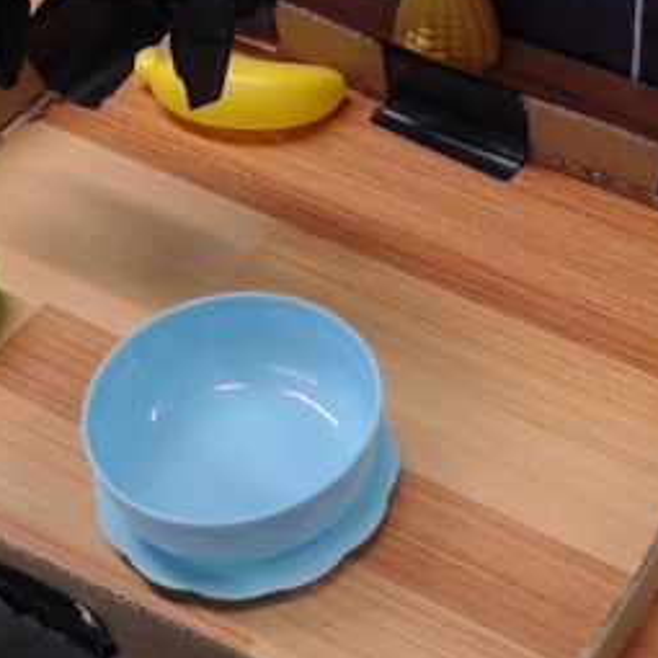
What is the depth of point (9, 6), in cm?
43.6
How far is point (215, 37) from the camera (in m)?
0.416
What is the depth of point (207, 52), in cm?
42.2
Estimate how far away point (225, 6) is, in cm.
40.6
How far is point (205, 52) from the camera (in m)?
0.422
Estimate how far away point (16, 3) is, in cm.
44.3
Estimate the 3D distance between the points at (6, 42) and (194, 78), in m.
0.054
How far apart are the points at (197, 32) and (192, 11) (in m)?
0.008
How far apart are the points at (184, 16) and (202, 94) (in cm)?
3.5
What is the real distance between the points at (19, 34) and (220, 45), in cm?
7.0
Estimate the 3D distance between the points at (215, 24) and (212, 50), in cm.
1.1
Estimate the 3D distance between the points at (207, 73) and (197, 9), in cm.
2.8
